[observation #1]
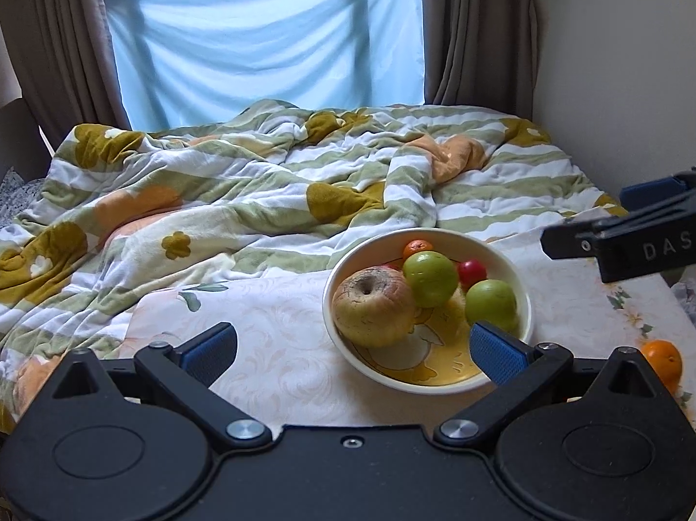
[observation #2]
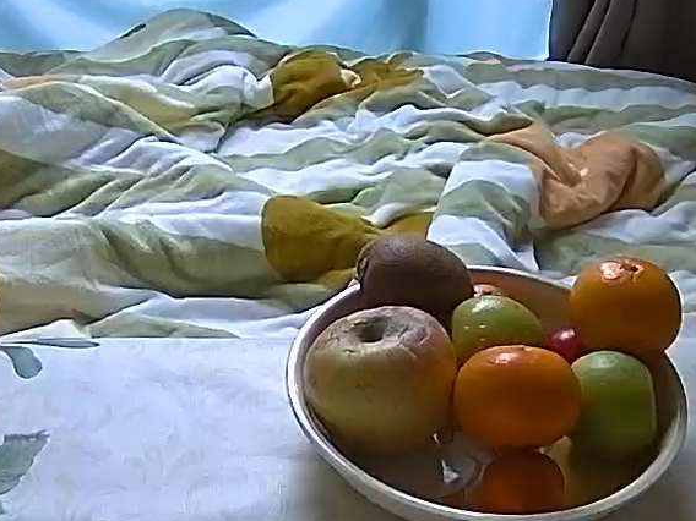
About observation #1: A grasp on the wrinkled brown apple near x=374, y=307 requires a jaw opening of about 0.066 metres.
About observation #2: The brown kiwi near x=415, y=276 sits 0.458 metres from the camera.
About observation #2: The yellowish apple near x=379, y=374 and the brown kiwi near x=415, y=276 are 0.084 metres apart.
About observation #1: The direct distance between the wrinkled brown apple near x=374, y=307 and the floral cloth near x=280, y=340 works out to 0.109 metres.
